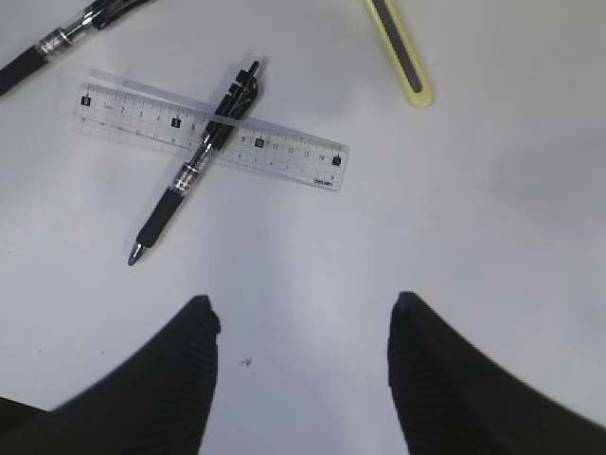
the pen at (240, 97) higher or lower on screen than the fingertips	higher
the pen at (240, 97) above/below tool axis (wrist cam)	2cm up
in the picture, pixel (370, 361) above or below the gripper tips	below
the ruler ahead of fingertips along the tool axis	17cm
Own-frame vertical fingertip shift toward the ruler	up
